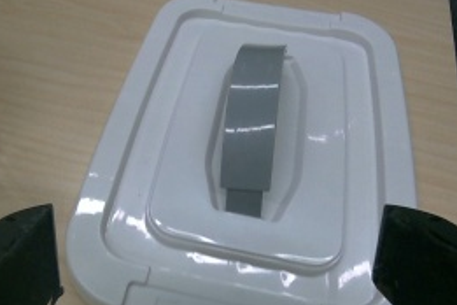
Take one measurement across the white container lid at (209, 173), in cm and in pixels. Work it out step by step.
Actual size ≈ 17.0 cm
Edge pixels: (94, 156), (413, 203)
Size in the image = √((413 − 94)² + (203 − 156)²) = 322 px
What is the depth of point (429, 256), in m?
0.075
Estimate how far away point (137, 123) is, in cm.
22.9
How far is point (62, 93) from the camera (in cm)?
24.6
